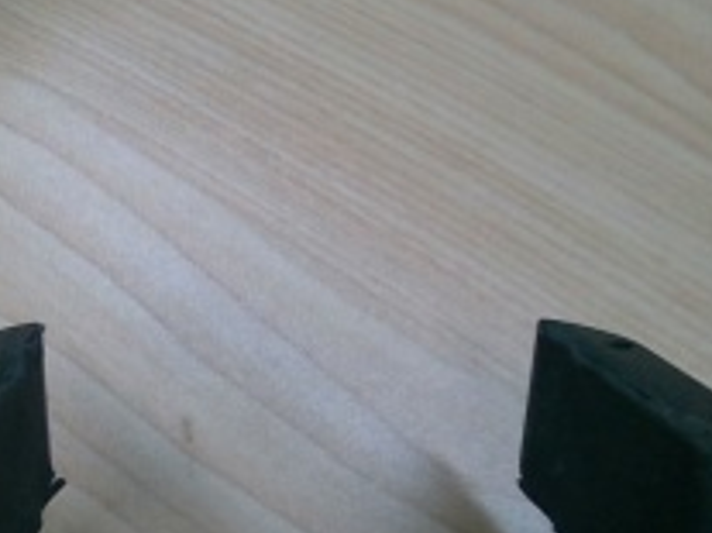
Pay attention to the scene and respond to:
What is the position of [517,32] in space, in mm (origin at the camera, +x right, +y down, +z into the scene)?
(35, -52, 179)

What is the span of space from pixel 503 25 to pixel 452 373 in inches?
3.56

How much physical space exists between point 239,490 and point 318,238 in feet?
0.161

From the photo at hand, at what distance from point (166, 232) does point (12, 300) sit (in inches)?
1.18

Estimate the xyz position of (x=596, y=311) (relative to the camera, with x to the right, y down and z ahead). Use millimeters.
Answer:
(41, 8, 140)

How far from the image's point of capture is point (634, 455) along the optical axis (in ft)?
0.253

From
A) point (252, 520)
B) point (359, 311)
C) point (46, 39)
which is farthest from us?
point (46, 39)

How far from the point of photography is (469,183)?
15.2 cm

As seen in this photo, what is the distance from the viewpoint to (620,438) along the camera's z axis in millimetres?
79

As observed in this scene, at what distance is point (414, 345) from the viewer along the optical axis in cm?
12.9

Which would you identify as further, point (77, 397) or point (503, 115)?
point (503, 115)

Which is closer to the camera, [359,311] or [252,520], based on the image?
[252,520]

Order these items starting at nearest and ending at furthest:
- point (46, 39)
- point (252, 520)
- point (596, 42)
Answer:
point (252, 520), point (46, 39), point (596, 42)

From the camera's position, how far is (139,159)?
14.1cm

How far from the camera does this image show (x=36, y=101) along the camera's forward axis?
0.145 metres

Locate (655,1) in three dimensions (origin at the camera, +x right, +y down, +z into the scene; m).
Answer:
(0.068, -0.061, 0.193)

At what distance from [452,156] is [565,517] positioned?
8.3cm

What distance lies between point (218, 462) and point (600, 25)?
13.5 centimetres

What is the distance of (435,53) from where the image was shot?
171mm

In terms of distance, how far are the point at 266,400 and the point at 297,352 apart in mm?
10

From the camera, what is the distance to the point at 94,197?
0.442ft

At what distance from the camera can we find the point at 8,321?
0.118 meters

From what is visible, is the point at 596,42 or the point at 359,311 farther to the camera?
the point at 596,42
